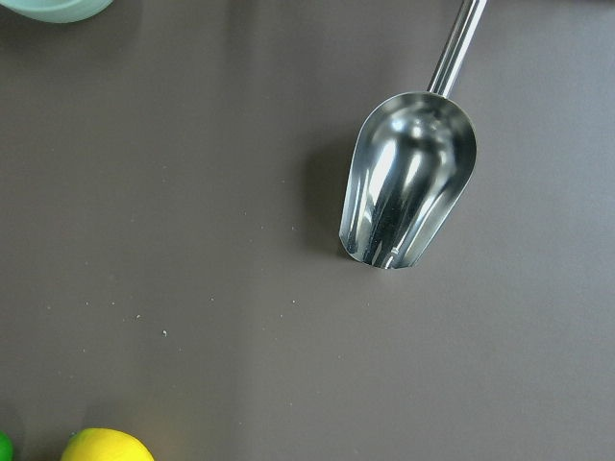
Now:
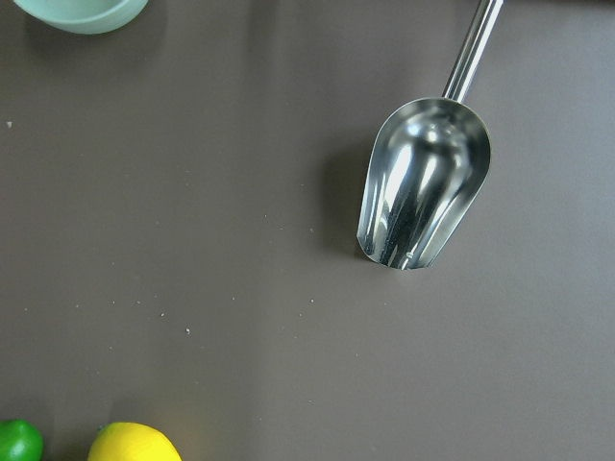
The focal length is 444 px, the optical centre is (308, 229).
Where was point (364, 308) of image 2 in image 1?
[347, 309]
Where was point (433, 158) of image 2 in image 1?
[418, 155]
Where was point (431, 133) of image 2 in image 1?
[416, 129]
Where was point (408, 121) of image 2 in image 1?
[393, 116]
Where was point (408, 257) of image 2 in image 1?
[392, 256]
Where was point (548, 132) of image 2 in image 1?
[535, 127]
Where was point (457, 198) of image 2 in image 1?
[442, 195]
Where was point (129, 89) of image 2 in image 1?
[102, 81]
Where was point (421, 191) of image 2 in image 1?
[405, 188]
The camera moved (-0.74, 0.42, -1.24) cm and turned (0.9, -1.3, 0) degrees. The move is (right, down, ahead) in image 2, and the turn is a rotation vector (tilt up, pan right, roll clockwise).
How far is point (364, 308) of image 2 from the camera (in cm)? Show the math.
Same point in image 1: (347, 309)
Lens distortion: small
Corrected for the turn = (347, 309) rotated by (-0.9, 1.3, 0) degrees = (357, 316)
Shift in y = 316 - 308 = 8 px, too small to triangulate
Depth ≈ 40.0 cm
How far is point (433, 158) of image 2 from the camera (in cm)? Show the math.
Same point in image 1: (418, 155)
Lens distortion: small
Corrected for the turn = (418, 155) rotated by (-0.9, 1.3, 0) degrees = (428, 162)
Shift in x = 428 - 433 = -5 px, too small to triangulate
Depth ≈ 39.5 cm
